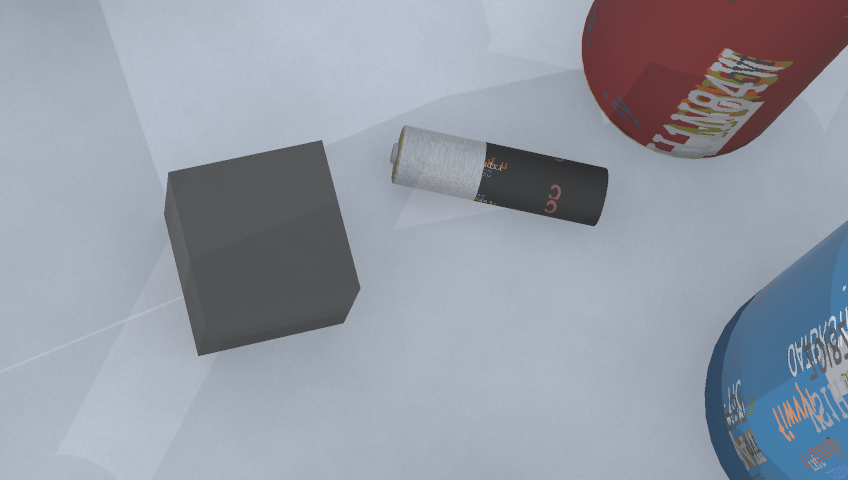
- With the gripper opened to 1.3 inches, will the battery fit between the fingers? Reply YES or NO.
- YES
- how long is the battery actually, not in the image
- 2.0 inches
- What's the distance to the battery from the camera position?
- 20.1 inches
